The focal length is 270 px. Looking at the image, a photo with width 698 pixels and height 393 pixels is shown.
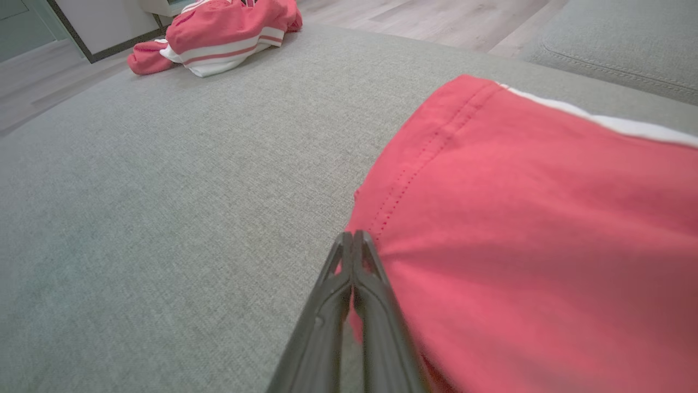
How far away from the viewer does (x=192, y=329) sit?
118mm

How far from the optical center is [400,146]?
0.389 ft

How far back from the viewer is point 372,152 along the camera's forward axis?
16.7cm

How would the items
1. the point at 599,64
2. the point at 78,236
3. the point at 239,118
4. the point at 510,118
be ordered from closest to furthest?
1. the point at 510,118
2. the point at 78,236
3. the point at 239,118
4. the point at 599,64

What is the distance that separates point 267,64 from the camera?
0.909 feet

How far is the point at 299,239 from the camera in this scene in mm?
135

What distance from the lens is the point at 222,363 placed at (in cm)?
10.8

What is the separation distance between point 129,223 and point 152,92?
0.187 meters

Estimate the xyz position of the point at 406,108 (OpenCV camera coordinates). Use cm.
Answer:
(4.1, -8.0, 19.3)

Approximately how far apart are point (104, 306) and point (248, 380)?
94mm

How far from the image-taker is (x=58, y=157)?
230mm

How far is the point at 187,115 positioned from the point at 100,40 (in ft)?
6.806

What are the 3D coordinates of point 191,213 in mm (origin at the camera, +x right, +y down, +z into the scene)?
(-94, -3, 158)

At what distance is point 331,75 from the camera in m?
0.243

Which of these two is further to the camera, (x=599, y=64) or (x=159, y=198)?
(x=599, y=64)

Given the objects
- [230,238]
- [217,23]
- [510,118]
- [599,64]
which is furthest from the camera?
[599,64]

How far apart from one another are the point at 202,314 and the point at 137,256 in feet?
0.202

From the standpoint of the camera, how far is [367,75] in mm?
235

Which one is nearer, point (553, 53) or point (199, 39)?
point (199, 39)

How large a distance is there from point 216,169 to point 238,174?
20mm

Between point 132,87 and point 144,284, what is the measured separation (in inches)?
11.00

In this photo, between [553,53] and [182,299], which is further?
[553,53]

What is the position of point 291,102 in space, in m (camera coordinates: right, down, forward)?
(-0.047, -0.094, 0.217)
